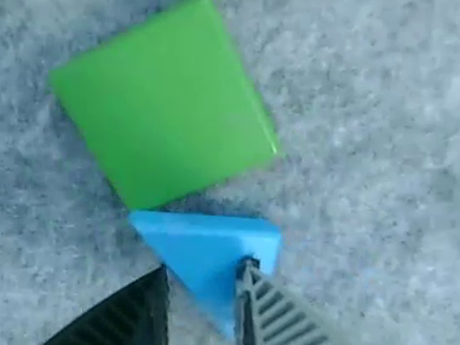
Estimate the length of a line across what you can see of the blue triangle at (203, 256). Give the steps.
Actual size ≈ 2.1 cm
Endpoints: (178, 278), (249, 218)
Apparent size = √((249 - 178)² + (278 - 218)²) = 93 px
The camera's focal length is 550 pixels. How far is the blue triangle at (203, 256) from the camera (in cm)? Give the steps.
Depth = focal length · actual size / apparent size = 550 · 2.1 / 93 = 12.4 cm
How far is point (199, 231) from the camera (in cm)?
11.8
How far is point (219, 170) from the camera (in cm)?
11.3
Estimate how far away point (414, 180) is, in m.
0.12
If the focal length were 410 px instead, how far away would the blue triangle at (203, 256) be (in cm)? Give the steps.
Depth = focal length · actual size / apparent size = 410 · 2.1 / 93 = 9.3 cm
